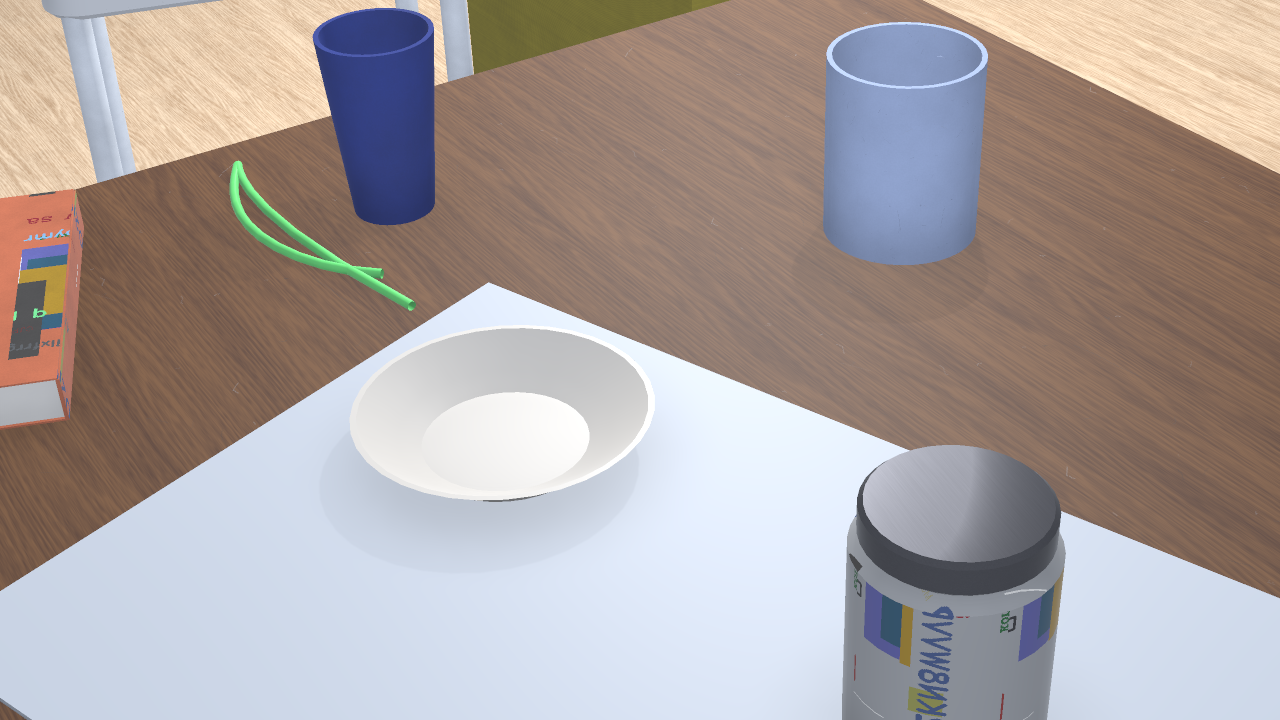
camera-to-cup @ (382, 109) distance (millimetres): 1041
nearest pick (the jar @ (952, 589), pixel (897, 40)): jar @ (952, 589)
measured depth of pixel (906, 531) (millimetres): 655
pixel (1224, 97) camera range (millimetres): 2585
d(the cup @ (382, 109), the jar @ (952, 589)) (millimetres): 517
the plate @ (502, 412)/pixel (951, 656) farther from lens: plate @ (502, 412)
